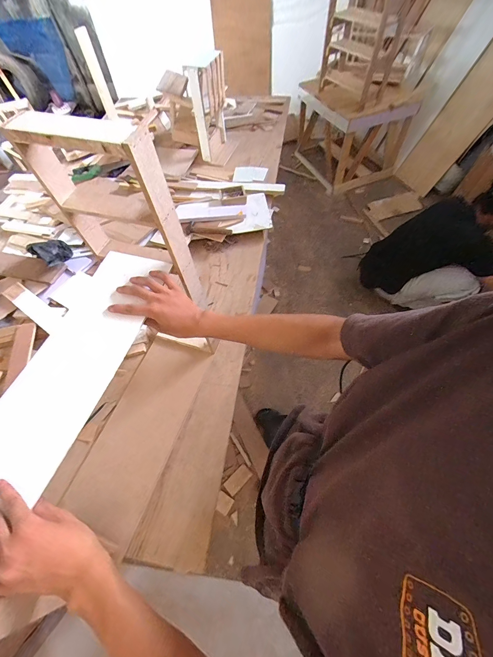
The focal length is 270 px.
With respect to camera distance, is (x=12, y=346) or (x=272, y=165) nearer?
(x=12, y=346)

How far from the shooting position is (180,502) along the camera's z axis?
0.66 metres

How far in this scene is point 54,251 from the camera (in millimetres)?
976

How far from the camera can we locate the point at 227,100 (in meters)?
1.65

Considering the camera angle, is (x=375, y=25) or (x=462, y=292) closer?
(x=462, y=292)

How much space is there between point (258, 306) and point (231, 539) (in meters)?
1.24

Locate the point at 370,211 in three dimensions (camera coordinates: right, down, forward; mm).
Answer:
(1060, -1005, 2330)

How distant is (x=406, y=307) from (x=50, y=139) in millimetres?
1884

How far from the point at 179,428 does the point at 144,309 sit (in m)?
0.41

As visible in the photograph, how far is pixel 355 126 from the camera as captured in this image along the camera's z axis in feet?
6.79

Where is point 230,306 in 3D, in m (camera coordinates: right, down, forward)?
(-0.055, -0.077, 0.947)

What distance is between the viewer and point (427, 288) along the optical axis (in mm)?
1529

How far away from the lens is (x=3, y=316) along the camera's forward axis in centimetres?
94.0

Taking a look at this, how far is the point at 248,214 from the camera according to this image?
1.12 metres

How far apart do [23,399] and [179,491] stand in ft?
1.36

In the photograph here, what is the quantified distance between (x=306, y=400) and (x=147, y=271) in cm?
126.6

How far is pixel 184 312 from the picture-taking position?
49.5cm

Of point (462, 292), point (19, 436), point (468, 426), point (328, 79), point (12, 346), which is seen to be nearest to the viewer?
point (468, 426)

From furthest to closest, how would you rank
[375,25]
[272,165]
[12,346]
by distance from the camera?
[375,25], [272,165], [12,346]

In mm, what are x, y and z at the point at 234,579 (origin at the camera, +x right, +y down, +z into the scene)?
(-53, 1088, 1178)

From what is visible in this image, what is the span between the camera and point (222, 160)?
1471mm

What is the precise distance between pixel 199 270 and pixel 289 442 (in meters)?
0.73
